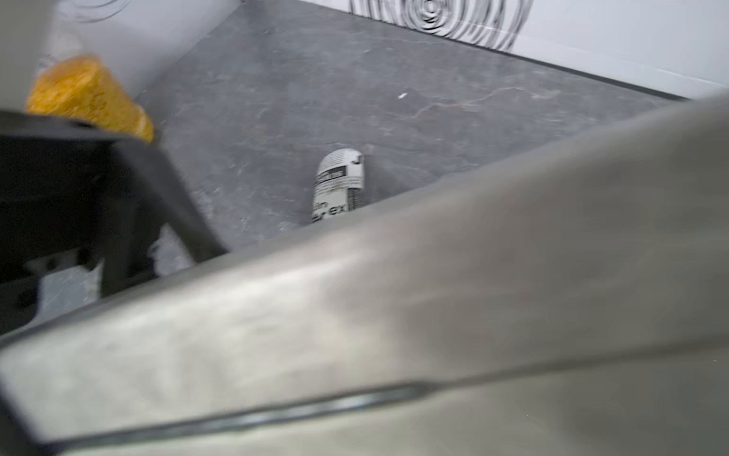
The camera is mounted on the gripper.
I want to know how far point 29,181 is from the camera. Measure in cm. 9.4 cm
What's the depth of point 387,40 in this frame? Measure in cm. 55.8 cm
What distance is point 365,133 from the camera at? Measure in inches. 18.1 in
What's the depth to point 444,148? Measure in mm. 433 mm
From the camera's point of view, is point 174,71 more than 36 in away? no
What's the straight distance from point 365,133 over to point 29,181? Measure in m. 0.398 m
